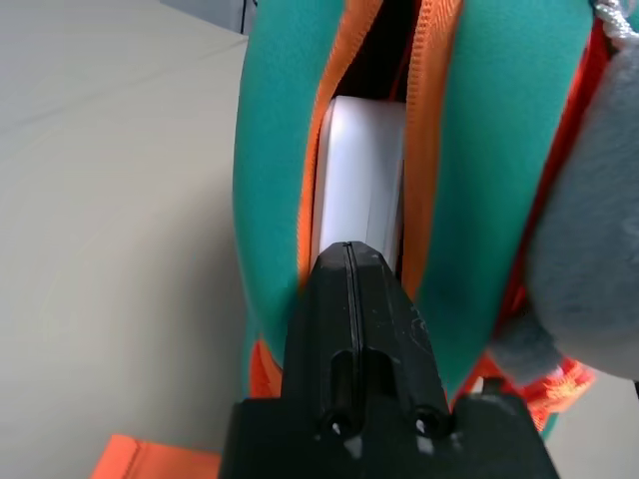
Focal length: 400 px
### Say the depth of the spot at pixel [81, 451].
Relative to the camera, the spot at pixel [81, 451] sits at a depth of 19.0 centimeters.

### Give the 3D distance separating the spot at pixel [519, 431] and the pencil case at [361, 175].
Straight-line distance, the spot at pixel [519, 431] to the pencil case at [361, 175]: 7.2 centimeters.

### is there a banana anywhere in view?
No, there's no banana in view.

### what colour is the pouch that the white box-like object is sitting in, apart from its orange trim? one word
Green

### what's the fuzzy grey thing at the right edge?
It looks like part of a plush toy or a furry charm.

